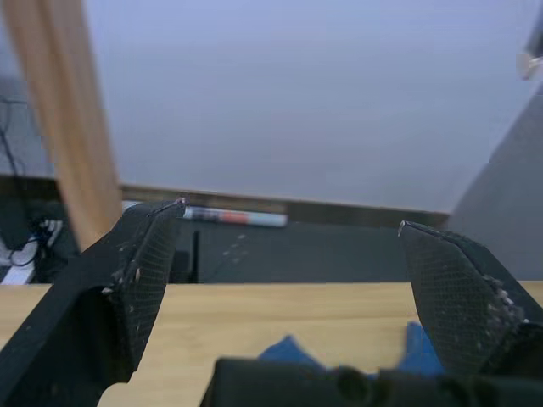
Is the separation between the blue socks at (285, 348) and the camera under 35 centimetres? yes
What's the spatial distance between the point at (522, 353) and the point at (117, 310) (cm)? around 7.4 centimetres
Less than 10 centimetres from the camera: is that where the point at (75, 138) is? no
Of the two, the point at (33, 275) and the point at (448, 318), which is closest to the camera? the point at (448, 318)
